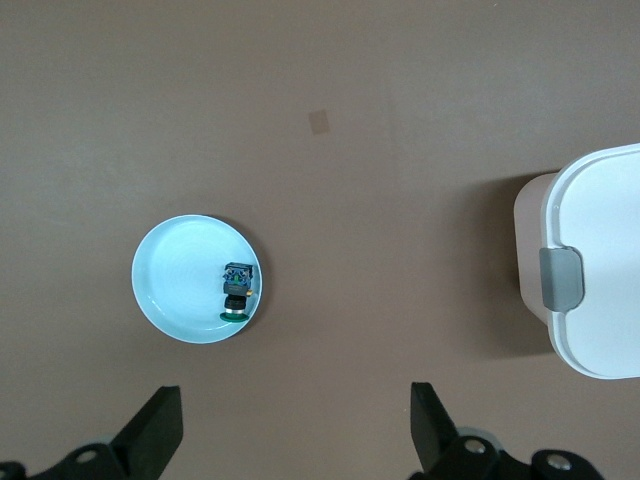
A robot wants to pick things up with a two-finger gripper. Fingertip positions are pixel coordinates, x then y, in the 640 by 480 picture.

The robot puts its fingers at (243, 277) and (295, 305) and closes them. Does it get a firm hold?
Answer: No

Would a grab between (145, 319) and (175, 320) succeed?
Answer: No

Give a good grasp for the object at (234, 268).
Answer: [[217, 313], [240, 257]]

